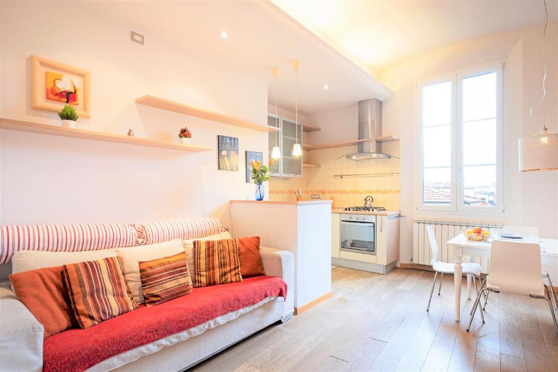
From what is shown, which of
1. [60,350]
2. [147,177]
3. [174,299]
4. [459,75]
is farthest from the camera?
[459,75]

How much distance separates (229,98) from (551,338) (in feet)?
12.2

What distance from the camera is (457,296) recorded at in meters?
2.59

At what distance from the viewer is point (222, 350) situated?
215 centimetres

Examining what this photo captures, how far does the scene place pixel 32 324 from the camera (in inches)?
51.3

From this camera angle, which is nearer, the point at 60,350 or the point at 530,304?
the point at 60,350

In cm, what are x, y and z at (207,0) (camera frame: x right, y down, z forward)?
(-56, -145, 227)

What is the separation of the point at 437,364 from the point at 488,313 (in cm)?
124

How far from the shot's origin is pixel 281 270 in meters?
2.60

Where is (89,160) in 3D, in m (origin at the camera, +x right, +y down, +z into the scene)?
(-1.53, -0.20, 2.33)

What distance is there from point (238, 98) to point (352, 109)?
2493 mm

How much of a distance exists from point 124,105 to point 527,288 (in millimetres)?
3585

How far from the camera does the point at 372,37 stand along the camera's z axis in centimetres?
370

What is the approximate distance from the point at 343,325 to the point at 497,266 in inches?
52.6

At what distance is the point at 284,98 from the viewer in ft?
15.4

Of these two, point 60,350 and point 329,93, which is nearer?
point 60,350

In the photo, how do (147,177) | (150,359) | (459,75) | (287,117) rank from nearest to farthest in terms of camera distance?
(150,359) → (147,177) → (459,75) → (287,117)

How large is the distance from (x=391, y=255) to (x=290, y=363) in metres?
2.78

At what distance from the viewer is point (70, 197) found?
2234 mm

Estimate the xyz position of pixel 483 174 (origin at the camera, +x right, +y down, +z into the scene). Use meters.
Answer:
(2.72, -0.15, 3.86)

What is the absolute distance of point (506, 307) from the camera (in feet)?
9.58

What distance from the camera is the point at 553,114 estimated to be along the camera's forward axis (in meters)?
3.36

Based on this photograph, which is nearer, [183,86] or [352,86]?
[183,86]
